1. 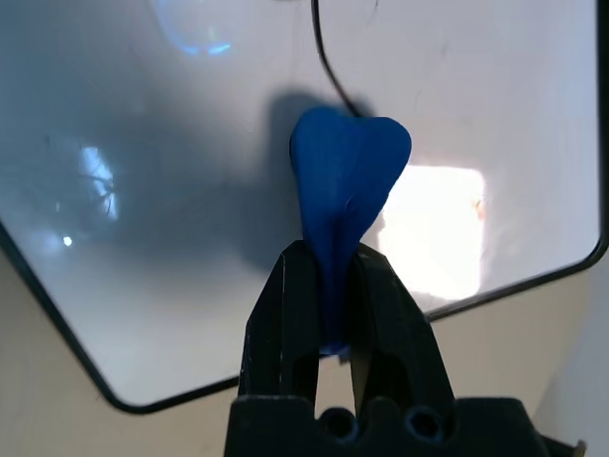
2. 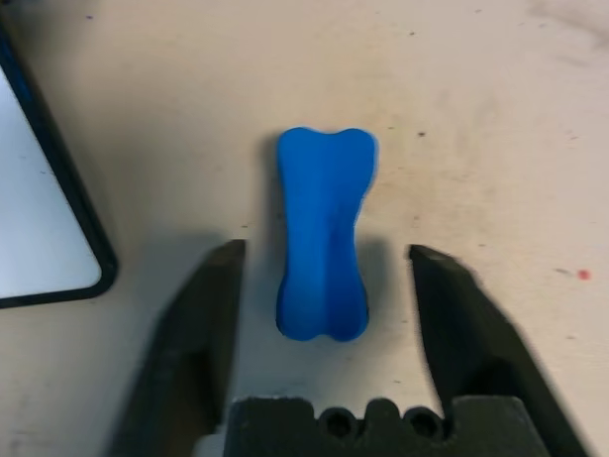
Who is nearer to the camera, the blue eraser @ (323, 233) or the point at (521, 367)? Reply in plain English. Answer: When the blue eraser @ (323, 233) and the point at (521, 367) are compared by distance to the camera, the closer is the point at (521, 367).
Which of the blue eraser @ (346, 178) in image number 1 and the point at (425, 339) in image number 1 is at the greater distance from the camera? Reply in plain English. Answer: Comparing how far the blue eraser @ (346, 178) in image number 1 and the point at (425, 339) in image number 1 are from the camera, the farther is the blue eraser @ (346, 178) in image number 1.
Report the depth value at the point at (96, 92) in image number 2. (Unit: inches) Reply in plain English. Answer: The camera is separated from the point at (96, 92) in image number 2 by 5.5 in.
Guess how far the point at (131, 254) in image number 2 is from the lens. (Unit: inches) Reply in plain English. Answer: From the lens, the point at (131, 254) in image number 2 is about 5.3 in away.
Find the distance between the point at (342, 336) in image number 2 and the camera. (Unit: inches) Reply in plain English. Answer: The point at (342, 336) in image number 2 is at a depth of 5.1 in.
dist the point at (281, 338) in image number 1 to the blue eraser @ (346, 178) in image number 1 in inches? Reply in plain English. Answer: Between the point at (281, 338) in image number 1 and the blue eraser @ (346, 178) in image number 1, the distance is 1.9 in.
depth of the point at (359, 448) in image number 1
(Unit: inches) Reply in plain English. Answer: From where the picture was taken, the point at (359, 448) in image number 1 is about 2.2 in away.
